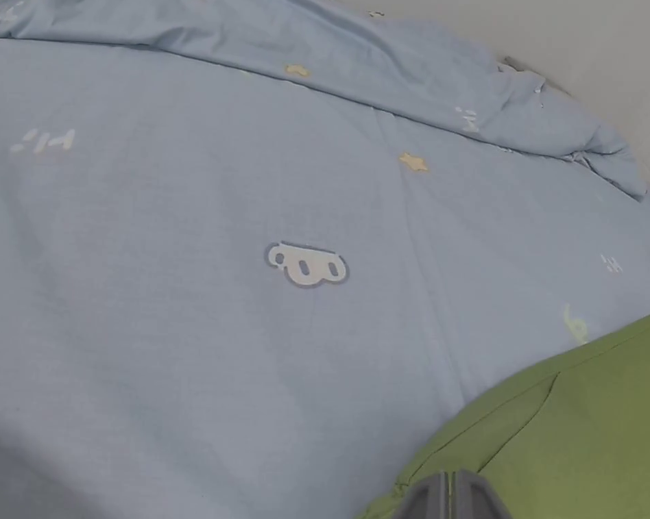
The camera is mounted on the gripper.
<question>Point 410,238 — depth?
Options: 28 cm | 13 cm</question>
<answer>28 cm</answer>
<question>Which is further into the scene, point 384,22 or point 265,478?
Options: point 265,478 | point 384,22</question>
<answer>point 384,22</answer>
<question>What's the range from the camera to point 526,322?
Options: 106 cm | 220 cm | 51 cm | 25 cm</question>
<answer>25 cm</answer>
